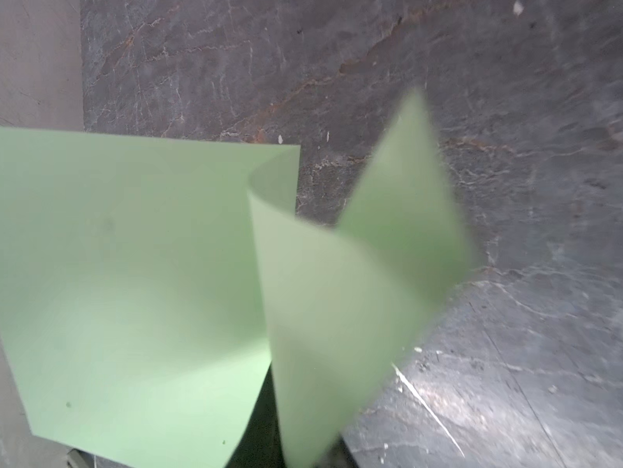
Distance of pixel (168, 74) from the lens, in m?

~0.209 m

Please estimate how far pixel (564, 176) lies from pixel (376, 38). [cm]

~10.3 cm

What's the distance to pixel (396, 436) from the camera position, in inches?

~6.2 in

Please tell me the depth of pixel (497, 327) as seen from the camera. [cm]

~13.0 cm

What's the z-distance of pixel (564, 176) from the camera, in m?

~0.114 m

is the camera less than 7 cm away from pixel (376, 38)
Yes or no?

no

